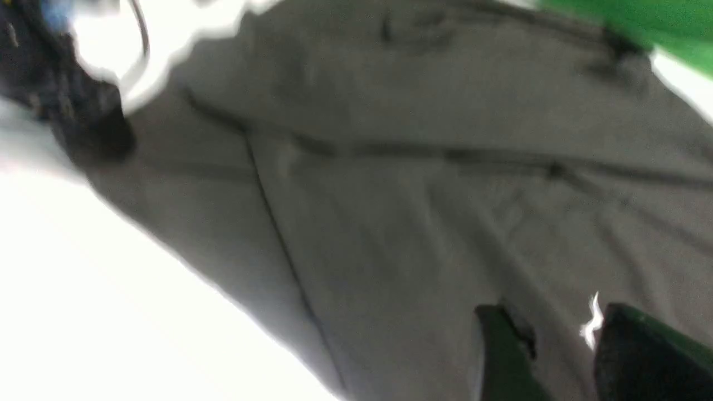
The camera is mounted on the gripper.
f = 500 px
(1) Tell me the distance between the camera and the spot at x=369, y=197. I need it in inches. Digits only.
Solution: 16.9
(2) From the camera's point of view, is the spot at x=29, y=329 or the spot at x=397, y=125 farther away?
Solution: spot at x=397, y=125
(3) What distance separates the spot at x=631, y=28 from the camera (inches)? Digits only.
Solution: 20.8
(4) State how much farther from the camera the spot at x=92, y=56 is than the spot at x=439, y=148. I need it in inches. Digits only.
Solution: 3.3
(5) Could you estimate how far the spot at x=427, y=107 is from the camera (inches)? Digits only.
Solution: 18.9
